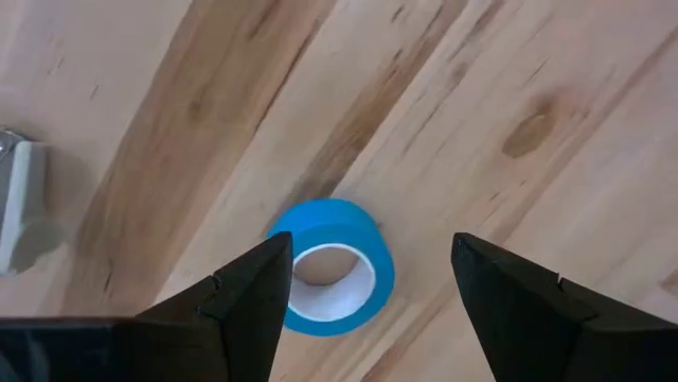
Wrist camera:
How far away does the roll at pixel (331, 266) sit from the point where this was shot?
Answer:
From the viewpoint of this photo, the roll at pixel (331, 266) is 18 cm away.
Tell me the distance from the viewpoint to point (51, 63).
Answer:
Relative to the camera, point (51, 63) sits at a depth of 12 cm.
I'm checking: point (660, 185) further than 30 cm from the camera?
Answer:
no
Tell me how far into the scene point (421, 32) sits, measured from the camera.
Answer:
Looking through the camera, point (421, 32) is about 14 cm away.
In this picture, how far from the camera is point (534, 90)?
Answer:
The distance between the lens and point (534, 90) is 16 cm.
